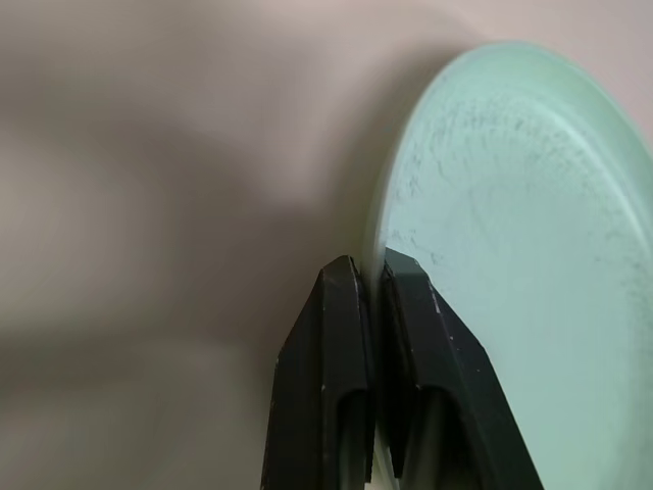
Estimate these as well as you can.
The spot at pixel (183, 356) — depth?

The depth is 87 mm.

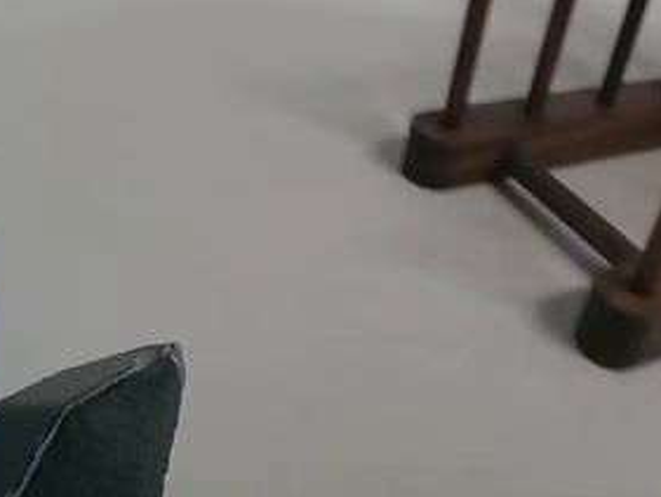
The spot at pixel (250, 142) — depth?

The depth is 313 mm.

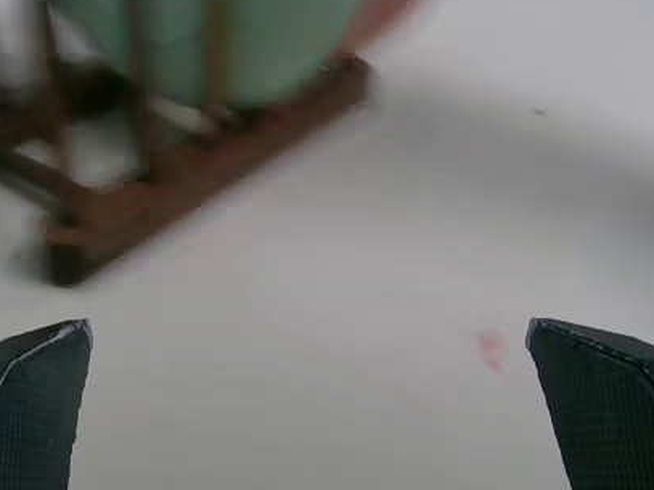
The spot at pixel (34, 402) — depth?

The depth is 75 mm.

